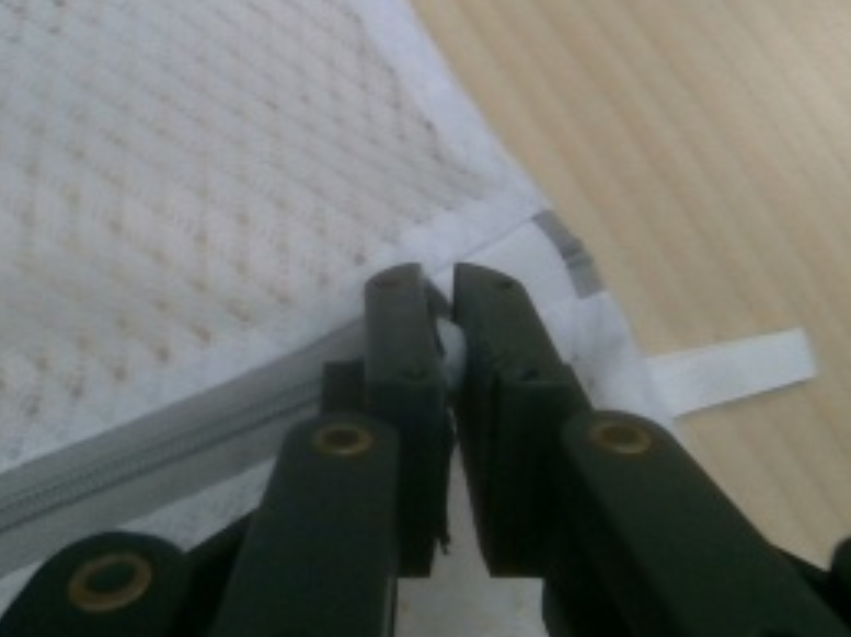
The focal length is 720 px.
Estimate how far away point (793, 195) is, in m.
0.154
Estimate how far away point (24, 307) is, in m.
0.121
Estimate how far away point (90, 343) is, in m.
0.121
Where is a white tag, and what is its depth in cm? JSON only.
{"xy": [734, 366], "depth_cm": 14.0}
